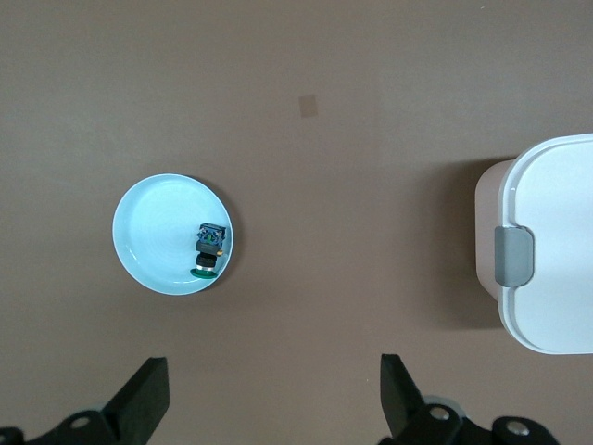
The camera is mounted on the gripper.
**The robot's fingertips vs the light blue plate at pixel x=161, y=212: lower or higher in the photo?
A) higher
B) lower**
B

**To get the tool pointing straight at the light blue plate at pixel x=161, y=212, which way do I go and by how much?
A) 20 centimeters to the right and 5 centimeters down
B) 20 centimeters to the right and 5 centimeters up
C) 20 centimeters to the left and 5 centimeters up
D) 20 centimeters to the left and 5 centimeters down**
C

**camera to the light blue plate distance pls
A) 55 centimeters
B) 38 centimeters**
A

